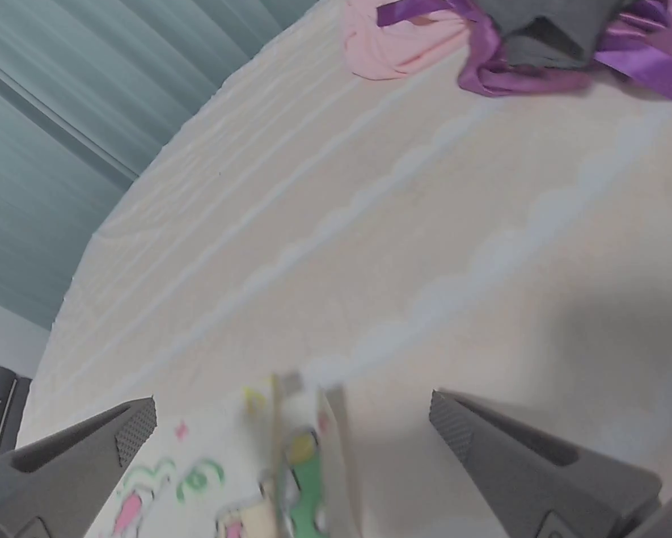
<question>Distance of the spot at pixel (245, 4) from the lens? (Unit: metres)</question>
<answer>About 0.925 m.</answer>
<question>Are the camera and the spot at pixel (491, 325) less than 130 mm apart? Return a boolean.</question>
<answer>True</answer>
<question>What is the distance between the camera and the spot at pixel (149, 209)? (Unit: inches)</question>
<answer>About 20.0 in.</answer>
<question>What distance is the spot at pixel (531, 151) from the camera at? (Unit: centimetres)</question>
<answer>About 12.0 cm.</answer>
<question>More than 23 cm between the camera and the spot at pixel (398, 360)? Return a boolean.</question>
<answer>False</answer>
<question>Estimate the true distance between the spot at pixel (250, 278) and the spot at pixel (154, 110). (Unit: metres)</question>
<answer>About 1.361 m.</answer>
